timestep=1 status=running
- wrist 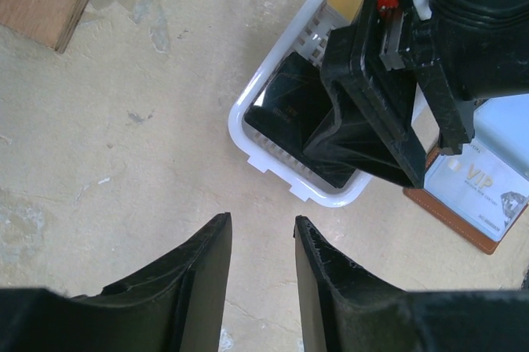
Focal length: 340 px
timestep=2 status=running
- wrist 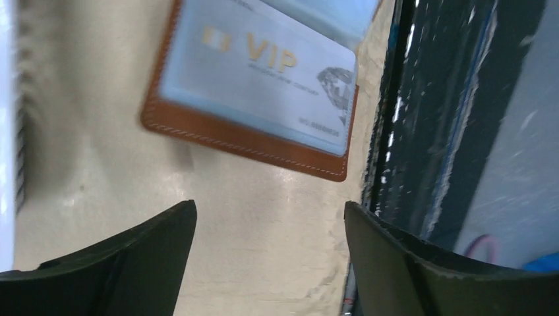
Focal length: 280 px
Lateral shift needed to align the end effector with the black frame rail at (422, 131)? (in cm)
right: 11.4
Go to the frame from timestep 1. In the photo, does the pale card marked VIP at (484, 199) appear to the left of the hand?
no
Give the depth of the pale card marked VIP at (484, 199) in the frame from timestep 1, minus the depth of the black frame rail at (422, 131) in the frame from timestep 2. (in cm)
7.0
